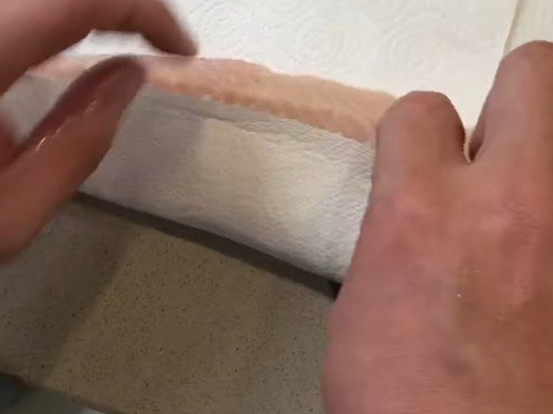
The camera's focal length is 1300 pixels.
The image puts the pink fish fillet located at 255,89 at a depth of 50 cm.
The image puts the spot at 179,318 at a depth of 51 cm.
The spot at 32,274 appears at a camera distance of 53 cm.
In this photo, of the spot at 390,261 and the spot at 75,222, the more distant one is the spot at 75,222.
